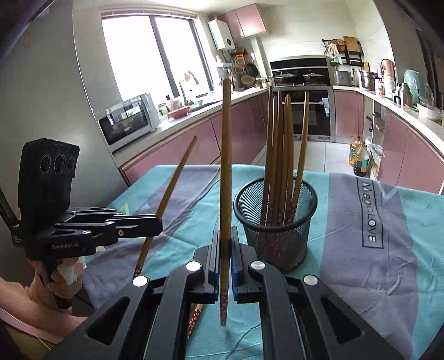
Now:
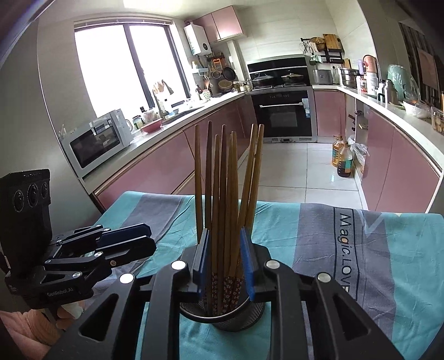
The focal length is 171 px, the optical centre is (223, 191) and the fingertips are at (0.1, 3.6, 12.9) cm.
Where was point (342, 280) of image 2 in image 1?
[370, 231]
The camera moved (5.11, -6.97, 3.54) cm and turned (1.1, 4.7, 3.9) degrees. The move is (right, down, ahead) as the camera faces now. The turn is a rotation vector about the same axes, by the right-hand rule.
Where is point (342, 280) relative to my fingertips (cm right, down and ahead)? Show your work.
Match in image 1: (370, 231)
Lens distortion: too large to triangulate
Depth ≈ 16.3 cm
Right of the camera ≈ 16.0 cm
Down from the camera ≈ 11.9 cm
From the fingertips = (right, down, depth) - fingertips = (16.0, 11.9, 16.3) - (0.1, 3.6, 12.9) = (15.9, 8.3, 3.4) cm
Would closing now pinch that exact spot? no
